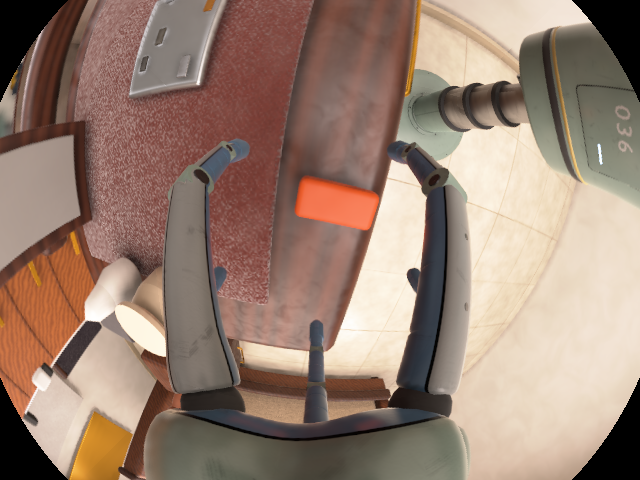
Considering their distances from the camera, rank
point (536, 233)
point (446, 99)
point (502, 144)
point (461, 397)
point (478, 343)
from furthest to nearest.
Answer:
point (461, 397) > point (478, 343) > point (536, 233) > point (502, 144) > point (446, 99)

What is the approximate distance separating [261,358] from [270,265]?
1.948 m

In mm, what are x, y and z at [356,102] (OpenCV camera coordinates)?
(45, -170, 218)

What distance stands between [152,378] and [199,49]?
4.551 metres

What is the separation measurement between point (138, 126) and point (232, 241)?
23.6cm

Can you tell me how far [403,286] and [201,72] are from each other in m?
1.551

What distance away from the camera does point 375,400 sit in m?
1.804

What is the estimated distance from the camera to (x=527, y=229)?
121.9 cm

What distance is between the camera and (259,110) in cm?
20.3

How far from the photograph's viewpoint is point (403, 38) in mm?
173

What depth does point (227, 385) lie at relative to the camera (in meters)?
0.032

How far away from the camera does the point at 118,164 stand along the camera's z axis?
0.213 m

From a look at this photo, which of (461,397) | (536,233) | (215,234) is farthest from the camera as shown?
(461,397)

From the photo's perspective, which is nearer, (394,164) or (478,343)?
(394,164)

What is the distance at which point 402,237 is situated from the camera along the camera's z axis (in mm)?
1242

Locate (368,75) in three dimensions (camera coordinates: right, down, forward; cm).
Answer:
(6.1, -20.6, 20.1)

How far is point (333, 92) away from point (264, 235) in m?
0.205

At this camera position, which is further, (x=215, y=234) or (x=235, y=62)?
(x=215, y=234)

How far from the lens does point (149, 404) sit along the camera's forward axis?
1023 millimetres

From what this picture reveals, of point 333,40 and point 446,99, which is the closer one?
point 333,40

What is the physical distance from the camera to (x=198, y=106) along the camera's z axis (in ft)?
0.635

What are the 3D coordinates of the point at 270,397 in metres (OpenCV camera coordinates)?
(-0.493, 1.567, 1.639)

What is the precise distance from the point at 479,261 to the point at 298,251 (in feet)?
5.506
